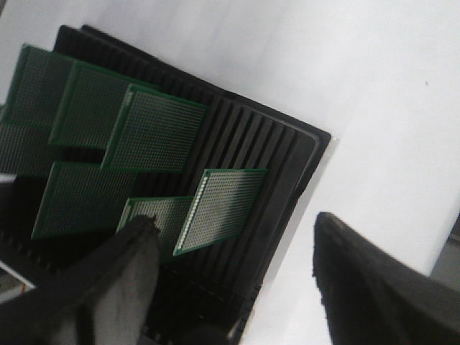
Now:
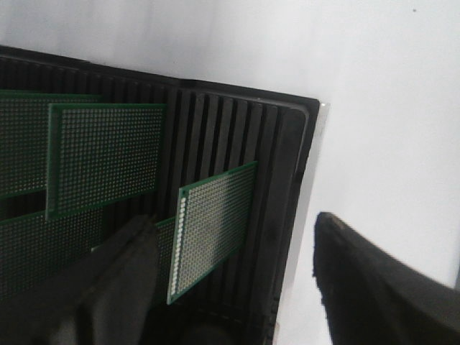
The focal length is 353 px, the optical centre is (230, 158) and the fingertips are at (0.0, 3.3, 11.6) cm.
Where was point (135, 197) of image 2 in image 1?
[165, 173]
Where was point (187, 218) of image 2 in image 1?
[204, 194]
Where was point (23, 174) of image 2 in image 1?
[88, 132]
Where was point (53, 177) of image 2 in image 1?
[115, 138]
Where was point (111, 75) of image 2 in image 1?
[172, 74]
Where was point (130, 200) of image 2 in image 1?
[160, 174]
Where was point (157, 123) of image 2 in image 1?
[198, 120]
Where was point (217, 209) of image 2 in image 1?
[228, 196]
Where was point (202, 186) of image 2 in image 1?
[221, 173]
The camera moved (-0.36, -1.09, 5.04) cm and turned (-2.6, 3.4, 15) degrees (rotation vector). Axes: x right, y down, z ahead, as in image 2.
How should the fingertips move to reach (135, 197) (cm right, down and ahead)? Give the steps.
Match in image 1: (165, 173)
Lens distortion: small
Without the rotation = (165, 173) rotated by (2.6, -3.4, -15) degrees = (148, 176)
Parallax in y = 176 - 197 = -21 px
Pixels from centre = 176 - 158 = 18 px
Depth = (focal length * move down - pixels from centre * move ahead) / parallax = (353 * (-1.09) - 18 * 5.04) / (-21) = (-384.77 - 90.72) / (-21) = -475.49 / (-21) = 22.6 cm
Right of the camera = (x - centre x) * depth / focal length = (135 - 230) * 22.6 / 353 = -6.1 cm
Down from the camera = (y - centre y) * depth / focal length = (197 - 158) * 22.6 / 353 = 2.5 cm
Offset = (right, down, depth) - fingertips = (-6.1, 2.5, 22.6) - (0.0, 3.3, 11.6) = (-6.1, -0.8, 11.0) cm
Would the fingertips close on that exact spot? no
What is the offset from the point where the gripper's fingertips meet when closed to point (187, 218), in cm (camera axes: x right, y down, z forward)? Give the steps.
Match in image 1: (204, 194)
Lens distortion: small
Without the rotation = (204, 194) rotated by (2.6, -3.4, -15) degrees = (191, 186)
Parallax in y = 186 - 218 = -32 px
Pixels from centre = 186 - 158 = 28 px
Depth = (focal length * move down - pixels from centre * move ahead) / parallax = (353 * (-1.09) - 28 * 5.04) / (-32) = (-384.77 - 141.12) / (-32) = -525.89 / (-32) = 16.4 cm
Right of the camera = (x - centre x) * depth / focal length = (187 - 230) * 16.4 / 353 = -2.0 cm
Down from the camera = (y - centre y) * depth / focal length = (218 - 158) * 16.4 / 353 = 2.8 cm
Offset = (right, down, depth) - fingertips = (-2.0, 2.8, 16.4) - (0.0, 3.3, 11.6) = (-2.0, -0.5, 4.8) cm
Would the fingertips close on that exact spot? no
